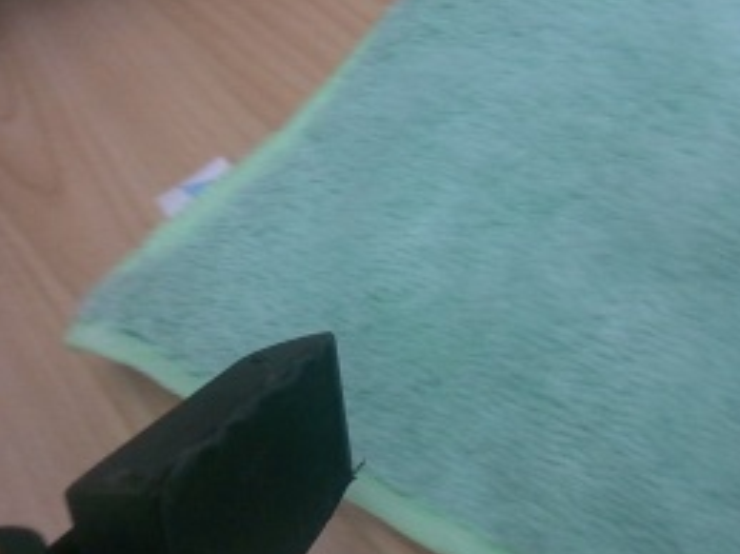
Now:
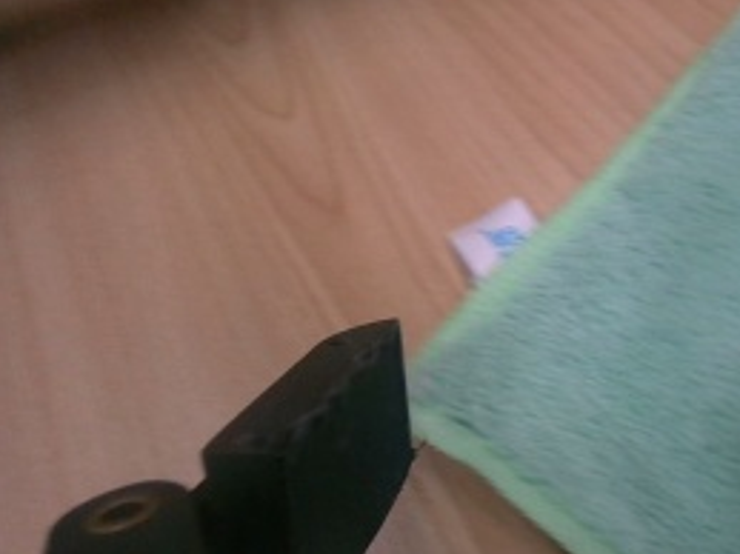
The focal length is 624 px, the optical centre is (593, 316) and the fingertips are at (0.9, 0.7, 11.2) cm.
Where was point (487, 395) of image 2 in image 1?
[160, 311]
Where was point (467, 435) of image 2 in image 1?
[134, 343]
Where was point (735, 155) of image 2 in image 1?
[403, 92]
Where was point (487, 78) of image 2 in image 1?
[199, 61]
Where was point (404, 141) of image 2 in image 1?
[120, 124]
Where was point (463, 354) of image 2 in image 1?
[138, 279]
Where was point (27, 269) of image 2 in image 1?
out of view
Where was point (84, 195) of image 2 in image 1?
out of view
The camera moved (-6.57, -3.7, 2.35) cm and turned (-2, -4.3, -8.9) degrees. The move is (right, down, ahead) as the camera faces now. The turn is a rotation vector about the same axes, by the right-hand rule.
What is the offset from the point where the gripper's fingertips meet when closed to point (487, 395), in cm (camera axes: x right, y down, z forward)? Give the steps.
Same point in image 1: (160, 311)
Lens distortion: small
Corrected for the turn = (160, 311) rotated by (2, 4.3, 8.9) degrees = (232, 230)
Parallax in x = 232 - 487 = -255 px
Pixels from centre = 232 - 593 = -361 px
Depth = (focal length · move right - pixels from centre · move ahead) / parallax = (624 · (-6.57) - (-361) · 2.35) / (-255) = (-4099.68 - (-848.35)) / (-255) = -3251.33 / (-255) = 12.8 cm
Right of the camera = (x - centre x) · depth / focal length = (487 - 593) · 12.8 / 624 = -2.2 cm
Down from the camera = (y - centre y) · depth / focal length = (395 - 316) · 12.8 / 624 = 1.6 cm
From the fingertips = (right, down, depth) - fingertips = (-2.2, 1.6, 12.8) - (0.9, 0.7, 11.2) = (-3.1, 0.9, 1.6) cm
Between the fingers? maybe
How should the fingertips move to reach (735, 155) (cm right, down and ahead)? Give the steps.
Same point in image 1: (403, 92)
Lens distortion: small
Corrected for the turn = (403, 92) rotated by (2, 4.3, 8.9) degrees = (489, 48)
Parallax in x = 489 - 735 = -246 px
Pixels from centre = 489 - 593 = -104 px
Depth = (focal length · move right - pixels from centre · move ahead) / parallax = (624 · (-6.57) - (-104) · 2.35) / (-246) = (-4099.68 - (-244.4)) / (-246) = -3855.28 / (-246) = 15.7 cm
Right of the camera = (x - centre x) · depth / focal length = (735 - 593) · 15.7 / 624 = 3.6 cm
Down from the camera = (y - centre y) · depth / focal length = (155 - 316) · 15.7 / 624 = -4.1 cm
From the fingertips = (right, down, depth) - fingertips = (3.6, -4.1, 15.7) - (0.9, 0.7, 11.2) = (2.7, -4.8, 4.5) cm
Between the fingers? no
